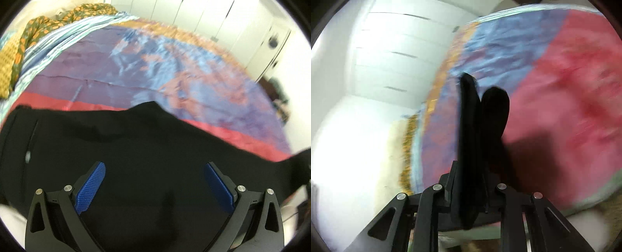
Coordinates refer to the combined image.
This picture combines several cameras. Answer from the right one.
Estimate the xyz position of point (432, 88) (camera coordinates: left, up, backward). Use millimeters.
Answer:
(415, 526, -1316)

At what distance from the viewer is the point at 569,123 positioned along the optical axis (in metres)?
0.127

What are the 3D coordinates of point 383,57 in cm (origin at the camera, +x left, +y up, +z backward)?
(158.0, 143.4, -148.9)

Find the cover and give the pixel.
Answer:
(573, 87)

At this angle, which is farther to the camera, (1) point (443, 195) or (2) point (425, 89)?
(2) point (425, 89)

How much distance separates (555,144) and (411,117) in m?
2.091

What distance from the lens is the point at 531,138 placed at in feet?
0.613

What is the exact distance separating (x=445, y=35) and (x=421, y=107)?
1.361m

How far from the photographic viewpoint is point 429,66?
1930mm

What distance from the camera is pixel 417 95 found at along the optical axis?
232.8 cm

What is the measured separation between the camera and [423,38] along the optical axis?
1483 mm

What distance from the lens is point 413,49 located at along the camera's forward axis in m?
1.592

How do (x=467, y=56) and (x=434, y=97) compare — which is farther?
(x=434, y=97)

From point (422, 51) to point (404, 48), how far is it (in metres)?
0.370

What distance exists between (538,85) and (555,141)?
11.1cm

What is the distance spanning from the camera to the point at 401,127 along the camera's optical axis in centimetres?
182.4

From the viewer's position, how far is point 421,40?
1.506 metres

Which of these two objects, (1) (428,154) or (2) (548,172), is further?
(1) (428,154)
